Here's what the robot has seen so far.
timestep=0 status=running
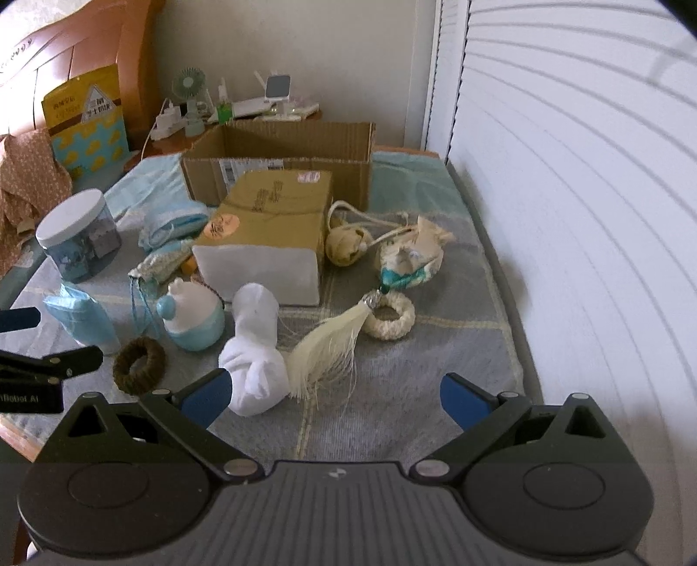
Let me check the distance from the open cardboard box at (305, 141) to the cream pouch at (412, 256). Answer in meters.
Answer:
~0.289 metres.
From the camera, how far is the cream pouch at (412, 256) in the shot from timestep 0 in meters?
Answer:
~0.227 metres.
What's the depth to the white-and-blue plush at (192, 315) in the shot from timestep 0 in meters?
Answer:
~0.203 metres.
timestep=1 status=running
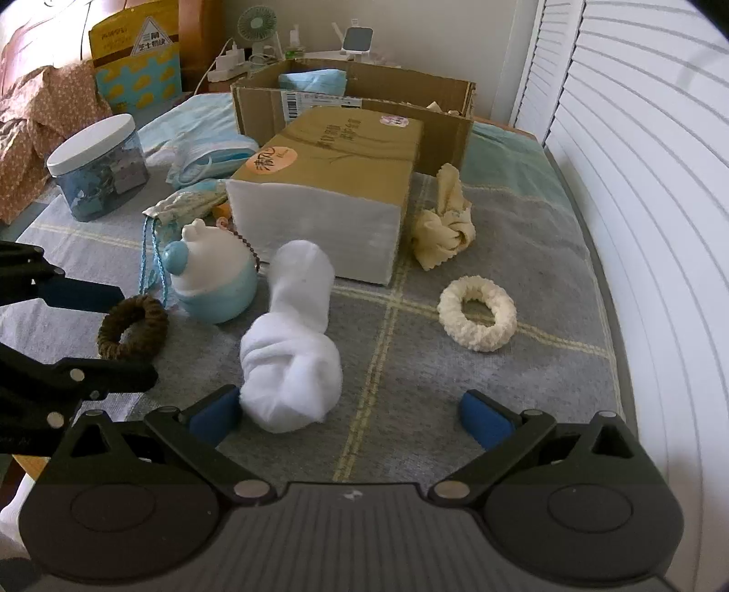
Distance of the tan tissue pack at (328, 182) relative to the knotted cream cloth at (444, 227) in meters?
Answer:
~0.078 metres.
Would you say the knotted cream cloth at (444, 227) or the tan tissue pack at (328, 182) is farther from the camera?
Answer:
The knotted cream cloth.
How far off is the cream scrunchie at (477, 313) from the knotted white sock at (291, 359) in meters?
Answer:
~0.109 metres.
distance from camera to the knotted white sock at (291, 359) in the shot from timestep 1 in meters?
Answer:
~0.134 metres.
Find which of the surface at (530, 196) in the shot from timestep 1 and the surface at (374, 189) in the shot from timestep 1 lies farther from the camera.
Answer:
The surface at (530, 196) in the shot from timestep 1.
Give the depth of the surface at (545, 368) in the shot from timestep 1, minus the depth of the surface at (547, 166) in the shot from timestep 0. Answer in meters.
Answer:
-0.045 metres.
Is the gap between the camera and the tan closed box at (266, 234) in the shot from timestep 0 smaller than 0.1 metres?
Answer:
No.
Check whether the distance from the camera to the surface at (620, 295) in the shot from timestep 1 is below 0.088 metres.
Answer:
No.
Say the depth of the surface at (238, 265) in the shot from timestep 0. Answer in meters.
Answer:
~0.232 metres.
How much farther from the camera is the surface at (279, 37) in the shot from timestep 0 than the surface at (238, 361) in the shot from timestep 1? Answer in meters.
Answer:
0.581 metres.
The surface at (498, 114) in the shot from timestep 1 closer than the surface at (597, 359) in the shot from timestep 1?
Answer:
No.
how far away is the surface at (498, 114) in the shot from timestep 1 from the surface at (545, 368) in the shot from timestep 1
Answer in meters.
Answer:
~0.925 metres.
